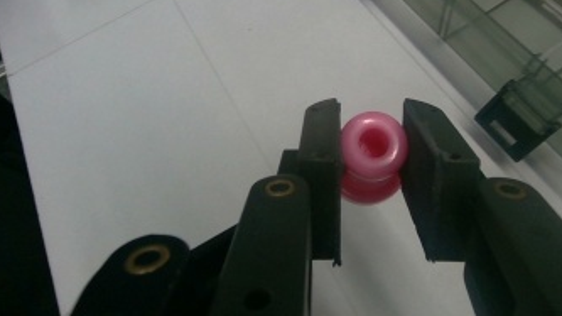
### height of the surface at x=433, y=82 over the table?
Its height is 0.0cm.

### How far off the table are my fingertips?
I'd estimate 6.2cm.

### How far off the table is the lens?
It's 16.7cm up.

